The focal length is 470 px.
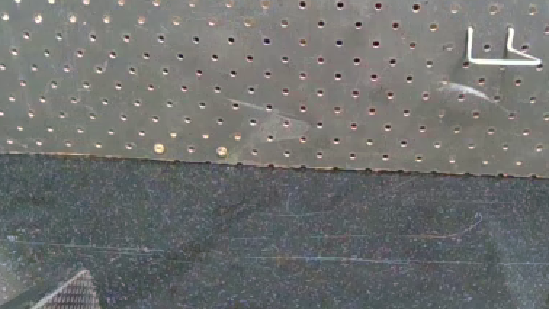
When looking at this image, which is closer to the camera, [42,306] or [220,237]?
[42,306]

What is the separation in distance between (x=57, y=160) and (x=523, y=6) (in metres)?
0.38

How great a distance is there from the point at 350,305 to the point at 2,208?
0.26 m

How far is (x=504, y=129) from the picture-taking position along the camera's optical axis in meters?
0.34

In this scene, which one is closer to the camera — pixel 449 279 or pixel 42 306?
pixel 42 306

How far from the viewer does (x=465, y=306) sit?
0.875 ft

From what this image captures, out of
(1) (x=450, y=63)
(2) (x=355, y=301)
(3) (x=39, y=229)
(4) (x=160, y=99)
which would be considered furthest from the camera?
(4) (x=160, y=99)

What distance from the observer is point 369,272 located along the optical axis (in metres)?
0.29

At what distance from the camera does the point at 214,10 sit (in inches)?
12.92

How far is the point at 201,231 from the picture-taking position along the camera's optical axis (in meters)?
0.33

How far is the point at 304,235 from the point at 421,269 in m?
0.08

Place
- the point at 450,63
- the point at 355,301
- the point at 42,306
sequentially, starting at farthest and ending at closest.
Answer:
the point at 450,63 > the point at 355,301 > the point at 42,306

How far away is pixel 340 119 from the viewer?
1.165 ft

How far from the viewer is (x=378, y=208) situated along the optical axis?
33.8 cm

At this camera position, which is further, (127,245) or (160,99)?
(160,99)

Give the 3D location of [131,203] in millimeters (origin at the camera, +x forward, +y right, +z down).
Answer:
(357, -104, 35)

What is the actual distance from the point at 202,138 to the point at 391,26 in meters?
0.17

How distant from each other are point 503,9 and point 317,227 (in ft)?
0.63

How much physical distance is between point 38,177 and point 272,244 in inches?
8.03

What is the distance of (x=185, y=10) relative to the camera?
1.088 ft

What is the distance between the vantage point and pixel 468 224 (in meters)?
0.32

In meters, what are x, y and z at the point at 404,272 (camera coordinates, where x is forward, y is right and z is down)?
(0.289, 0.080, 0.072)

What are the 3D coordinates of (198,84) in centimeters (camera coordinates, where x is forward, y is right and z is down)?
(35.9, -5.7, -5.3)
